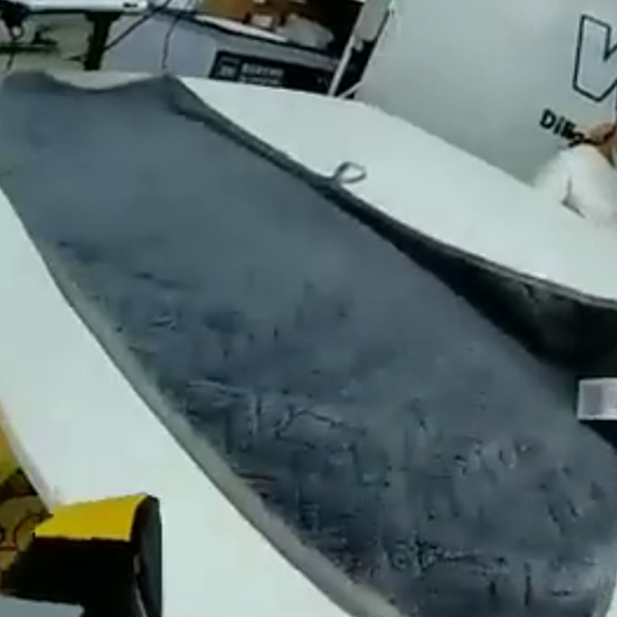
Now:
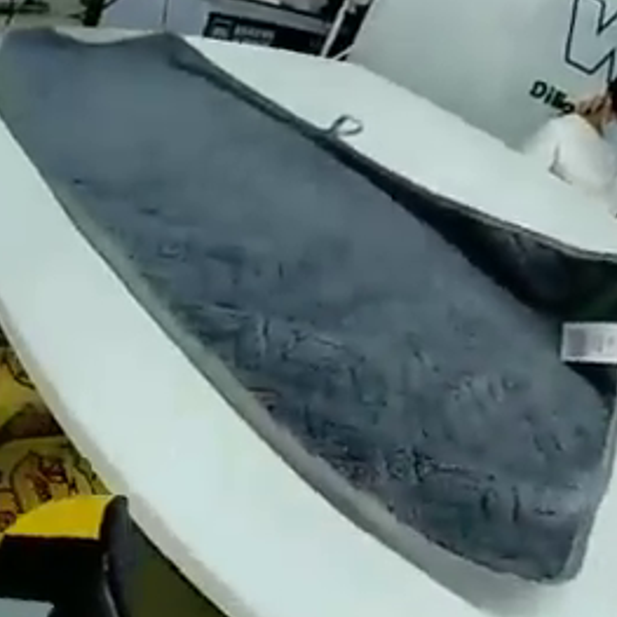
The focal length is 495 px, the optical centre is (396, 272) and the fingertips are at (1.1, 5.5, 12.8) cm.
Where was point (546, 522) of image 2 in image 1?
[560, 603]
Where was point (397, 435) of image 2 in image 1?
[400, 519]
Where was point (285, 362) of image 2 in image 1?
[278, 441]
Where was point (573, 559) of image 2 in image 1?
out of view
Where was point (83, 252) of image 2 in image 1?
[70, 321]
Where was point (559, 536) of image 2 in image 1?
[575, 616]
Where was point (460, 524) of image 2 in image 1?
[468, 614]
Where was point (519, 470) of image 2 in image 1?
[532, 545]
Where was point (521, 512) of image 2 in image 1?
[534, 595]
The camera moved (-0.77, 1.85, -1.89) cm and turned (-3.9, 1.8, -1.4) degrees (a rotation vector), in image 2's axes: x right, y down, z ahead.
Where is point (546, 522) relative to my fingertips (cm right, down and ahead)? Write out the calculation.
In image 1: (560, 603)
Lens distortion: too large to triangulate
Estimated depth ≈ 21.3 cm
Right of the camera ≈ 7.3 cm
Down from the camera ≈ 12.2 cm
Offset = (right, down, depth) - fingertips = (7.3, 12.2, 21.3) - (1.1, 5.5, 12.8) = (6.2, 6.7, 8.5) cm
Is that point where the fingertips would close? no
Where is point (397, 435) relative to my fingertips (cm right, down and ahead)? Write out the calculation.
In image 1: (400, 519)
Lens distortion: too large to triangulate
Estimated depth ≈ 22.9 cm
Right of the camera ≈ 0.1 cm
Down from the camera ≈ 7.8 cm
Offset = (right, down, depth) - fingertips = (0.1, 7.8, 22.9) - (1.1, 5.5, 12.8) = (-1.0, 2.3, 10.1) cm
Is that point where the fingertips would close? no
